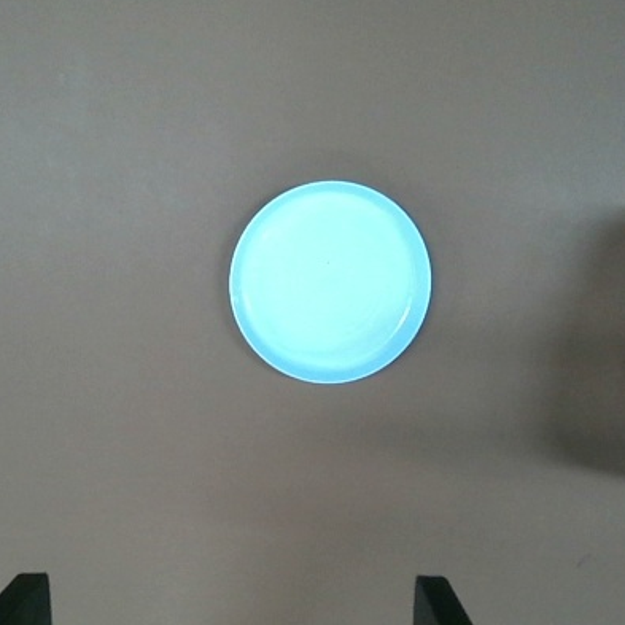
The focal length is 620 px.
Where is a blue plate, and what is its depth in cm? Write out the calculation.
Position in the image: (331, 267)
Opposite edges: (229, 282), (430, 282)
Span in the image = 430 - 229 = 201 px
True span ≈ 18.5 cm
Distance = focal length × true span / span in the image = 620 × 18.5 / 201 = 57.1 cm
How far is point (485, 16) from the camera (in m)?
0.537
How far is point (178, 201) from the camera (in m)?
0.575
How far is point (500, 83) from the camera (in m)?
0.547
